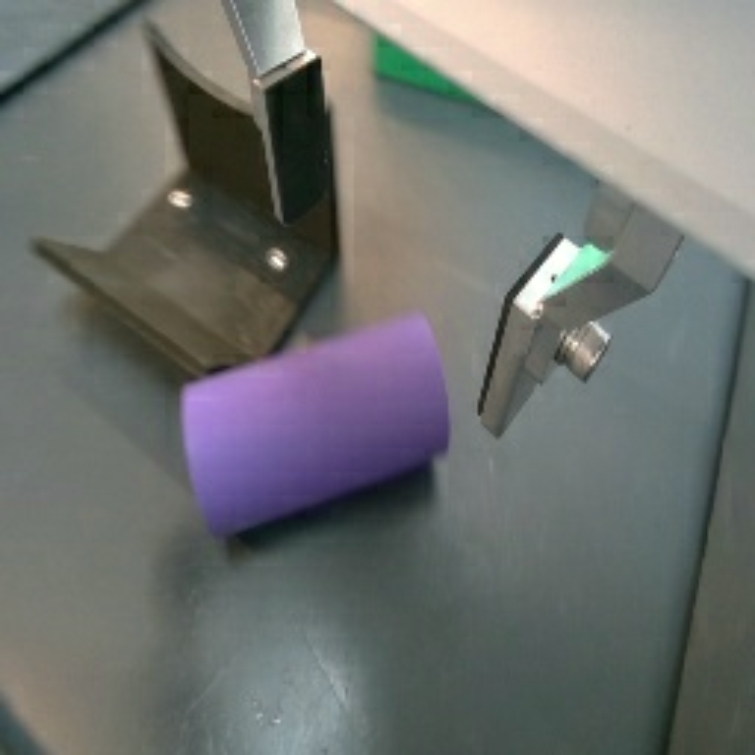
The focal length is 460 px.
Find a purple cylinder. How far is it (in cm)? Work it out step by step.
Position in the image: (272, 437)
Endpoints: (189, 466), (444, 381)
Apparent size = sqrt((444 - 189)^2 + (466 - 381)^2) = 269 px
True size ≈ 9.9 cm
Distance from the camera = focal length * true size / apparent size = 460 * 9.9 / 269 = 16.9 cm
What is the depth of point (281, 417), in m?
0.17
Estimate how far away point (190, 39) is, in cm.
38.1
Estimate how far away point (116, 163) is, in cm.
31.4
